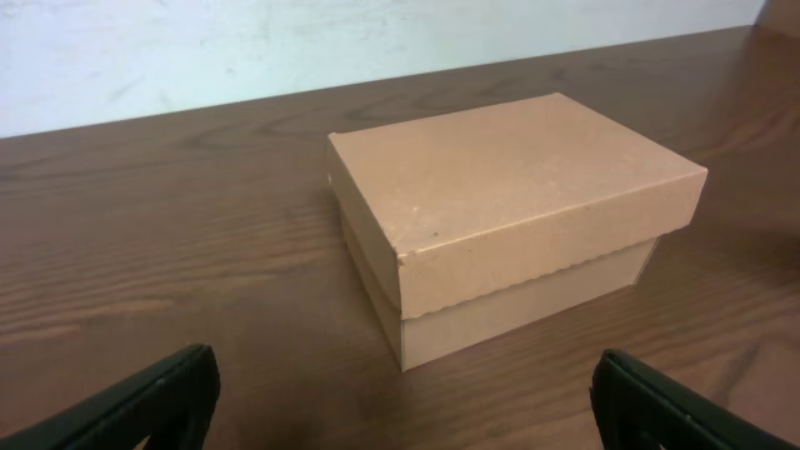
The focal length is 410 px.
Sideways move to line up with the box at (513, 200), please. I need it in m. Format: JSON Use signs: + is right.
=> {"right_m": 0.061}
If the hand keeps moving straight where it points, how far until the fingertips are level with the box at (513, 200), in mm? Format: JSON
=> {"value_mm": 134}
